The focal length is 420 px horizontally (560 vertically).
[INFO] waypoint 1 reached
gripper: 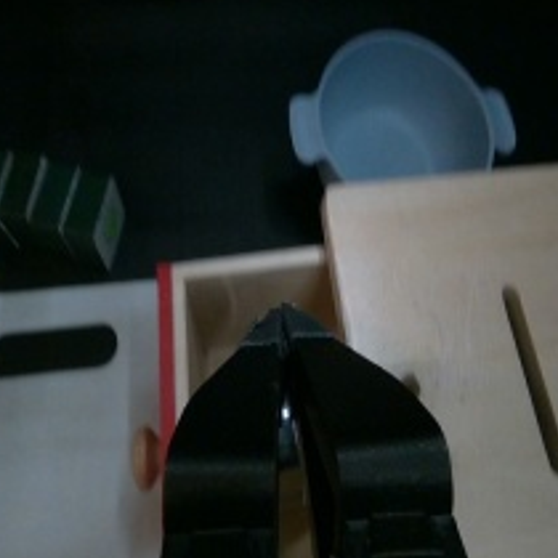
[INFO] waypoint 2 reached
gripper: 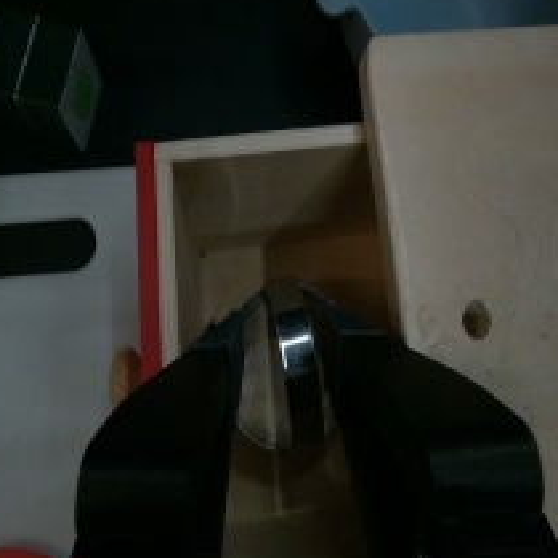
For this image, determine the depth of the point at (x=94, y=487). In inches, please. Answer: 2.7in
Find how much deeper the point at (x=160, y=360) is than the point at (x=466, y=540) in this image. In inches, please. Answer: 1.3in
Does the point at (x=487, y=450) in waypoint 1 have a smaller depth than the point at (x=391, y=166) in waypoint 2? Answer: nope
